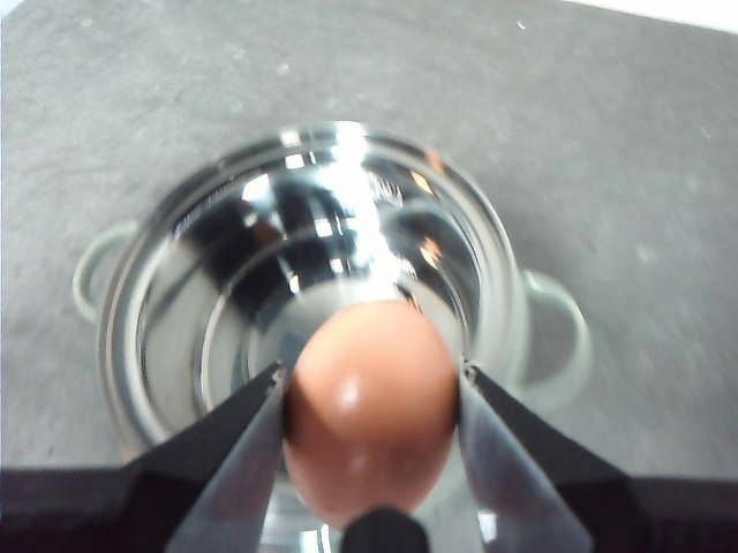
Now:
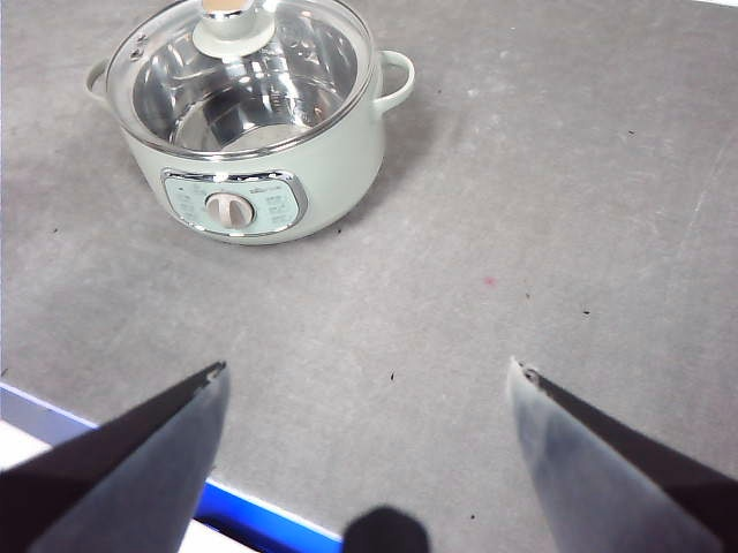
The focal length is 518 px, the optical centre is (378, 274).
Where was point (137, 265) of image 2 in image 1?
hidden
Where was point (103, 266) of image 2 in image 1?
hidden
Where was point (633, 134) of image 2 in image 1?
out of view
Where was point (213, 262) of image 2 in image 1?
hidden
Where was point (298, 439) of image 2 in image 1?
out of view
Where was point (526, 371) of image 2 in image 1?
on the gripper
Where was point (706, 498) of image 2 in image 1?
on the gripper
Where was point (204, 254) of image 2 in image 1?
hidden
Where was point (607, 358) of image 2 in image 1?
out of view
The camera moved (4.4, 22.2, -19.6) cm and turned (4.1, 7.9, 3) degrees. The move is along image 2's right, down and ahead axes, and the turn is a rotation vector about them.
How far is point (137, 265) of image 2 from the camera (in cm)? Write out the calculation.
Same point in image 1: hidden, so can't triangulate
Depth by eye ≈ 51.8 cm
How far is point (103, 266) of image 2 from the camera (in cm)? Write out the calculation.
Same point in image 1: hidden, so can't triangulate
Depth by eye ≈ 52.0 cm
